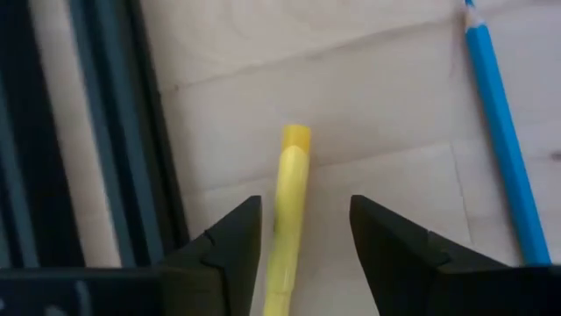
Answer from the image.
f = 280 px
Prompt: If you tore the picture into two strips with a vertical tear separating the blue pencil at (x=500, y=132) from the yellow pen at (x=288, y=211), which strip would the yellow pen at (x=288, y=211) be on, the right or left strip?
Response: Left

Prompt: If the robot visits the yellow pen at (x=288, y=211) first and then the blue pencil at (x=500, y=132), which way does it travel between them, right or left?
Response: Right

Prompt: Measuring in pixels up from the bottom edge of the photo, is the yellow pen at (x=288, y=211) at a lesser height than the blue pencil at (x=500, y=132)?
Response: Yes

